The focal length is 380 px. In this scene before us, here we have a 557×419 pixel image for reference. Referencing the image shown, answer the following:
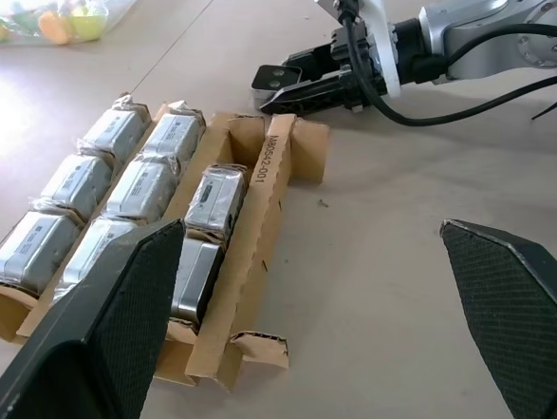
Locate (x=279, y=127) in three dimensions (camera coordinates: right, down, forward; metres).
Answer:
(0.001, -0.054, 0.247)

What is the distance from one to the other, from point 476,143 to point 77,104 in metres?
0.33

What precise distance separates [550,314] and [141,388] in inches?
2.98

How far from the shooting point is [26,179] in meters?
0.27

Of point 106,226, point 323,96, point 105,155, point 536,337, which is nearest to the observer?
point 536,337

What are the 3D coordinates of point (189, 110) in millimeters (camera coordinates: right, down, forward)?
(-61, -68, 256)

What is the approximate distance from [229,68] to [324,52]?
9.5cm

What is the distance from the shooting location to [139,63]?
1.183 ft

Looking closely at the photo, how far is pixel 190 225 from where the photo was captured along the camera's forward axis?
0.637ft

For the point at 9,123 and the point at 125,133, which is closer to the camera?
the point at 125,133

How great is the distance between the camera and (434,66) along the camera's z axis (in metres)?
0.25

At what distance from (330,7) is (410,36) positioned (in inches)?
2.37

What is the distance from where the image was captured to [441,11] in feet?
0.80

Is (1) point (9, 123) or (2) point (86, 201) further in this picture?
(1) point (9, 123)

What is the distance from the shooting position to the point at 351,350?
0.614 feet

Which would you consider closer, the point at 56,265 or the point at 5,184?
the point at 56,265

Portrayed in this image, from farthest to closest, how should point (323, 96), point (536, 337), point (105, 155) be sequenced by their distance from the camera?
1. point (323, 96)
2. point (105, 155)
3. point (536, 337)

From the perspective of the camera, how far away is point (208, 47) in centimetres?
37.3

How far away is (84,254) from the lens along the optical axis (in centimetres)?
18.4

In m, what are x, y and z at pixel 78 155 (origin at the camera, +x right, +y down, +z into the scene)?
(-0.128, -0.035, 0.238)

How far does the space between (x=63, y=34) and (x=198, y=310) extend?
1.117 ft

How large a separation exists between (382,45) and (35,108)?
0.29 m

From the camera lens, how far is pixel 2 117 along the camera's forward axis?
1.024ft
